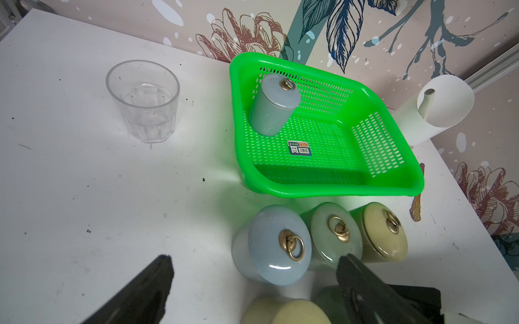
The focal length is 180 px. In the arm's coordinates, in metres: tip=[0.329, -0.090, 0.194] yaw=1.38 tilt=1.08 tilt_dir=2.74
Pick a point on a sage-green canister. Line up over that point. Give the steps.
Sage-green canister: pixel (334, 230)
Spot straight below the gripper: (207, 274)
Error right in the picture: about 0.135 m
Error up in the picture: about 0.041 m
Picture right, in the arm's axes = (cos(yaw), sin(yaw)) = (cos(1.38), sin(1.38)) = (0.190, 0.982)
Picture up, in the arm's axes = (-sin(yaw), cos(yaw)) = (-0.982, 0.190)
Move = error right * picture right + error up * picture up = 0.135 * (0.190, 0.982) + 0.041 * (-0.982, 0.190) = (-0.015, 0.140) m
Target = tip + move = (0.329, -0.090) + (-0.015, 0.140) = (0.314, 0.050) m
Length of the move = sqrt((-0.015)^2 + 0.140^2) = 0.141 m
Lined up before the move (within 0.02 m)? 0.141 >= 0.02, so no
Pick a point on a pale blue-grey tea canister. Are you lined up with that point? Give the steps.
Pale blue-grey tea canister: pixel (271, 247)
Spot straight below the gripper: (207, 274)
Error right in the picture: about 0.049 m
Error up in the picture: about 0.020 m
Picture right, in the arm's axes = (cos(yaw), sin(yaw)) = (cos(1.38), sin(1.38)) = (0.190, 0.982)
Picture up, in the arm's axes = (-sin(yaw), cos(yaw)) = (-0.982, 0.190)
Move = error right * picture right + error up * picture up = 0.049 * (0.190, 0.982) + 0.020 * (-0.982, 0.190) = (-0.010, 0.052) m
Target = tip + move = (0.329, -0.090) + (-0.010, 0.052) = (0.319, -0.038) m
Length of the move = sqrt((-0.010)^2 + 0.052^2) = 0.053 m
Lined up (within 0.02 m)? 0.053 >= 0.02, so no
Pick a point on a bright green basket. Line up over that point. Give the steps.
Bright green basket: pixel (361, 161)
Spot straight below the gripper: (207, 274)
Error right in the picture: about 0.323 m
Error up in the picture: about 0.215 m
Picture right, in the arm's axes = (cos(yaw), sin(yaw)) = (cos(1.38), sin(1.38)) = (0.190, 0.982)
Picture up, in the arm's axes = (-sin(yaw), cos(yaw)) = (-0.982, 0.190)
Move = error right * picture right + error up * picture up = 0.323 * (0.190, 0.982) + 0.215 * (-0.982, 0.190) = (-0.150, 0.358) m
Target = tip + move = (0.329, -0.090) + (-0.150, 0.358) = (0.179, 0.268) m
Length of the move = sqrt((-0.150)^2 + 0.358^2) = 0.388 m
Lined up before the move (within 0.02 m)? 0.388 >= 0.02, so no
